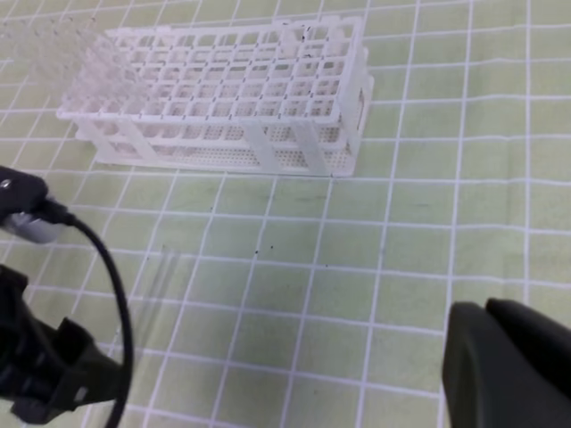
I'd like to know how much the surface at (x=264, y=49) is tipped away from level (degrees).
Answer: 3 deg
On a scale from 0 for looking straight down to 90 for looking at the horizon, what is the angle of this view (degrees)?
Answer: 35 deg
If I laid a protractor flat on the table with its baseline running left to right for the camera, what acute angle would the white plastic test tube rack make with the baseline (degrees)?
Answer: 15 deg
